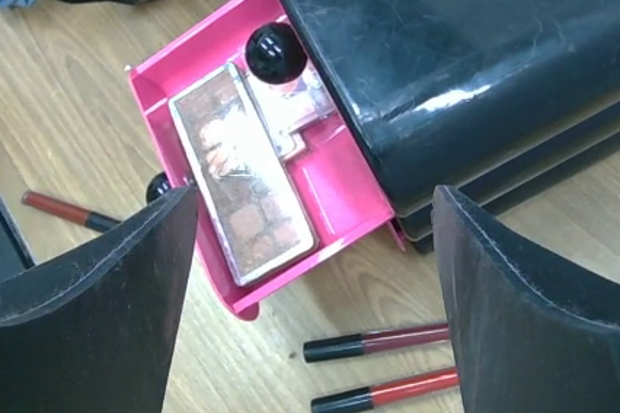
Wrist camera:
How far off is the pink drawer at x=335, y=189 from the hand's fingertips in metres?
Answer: 0.184
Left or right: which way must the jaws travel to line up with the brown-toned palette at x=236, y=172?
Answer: left
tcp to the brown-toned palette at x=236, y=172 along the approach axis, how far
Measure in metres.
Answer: 0.112
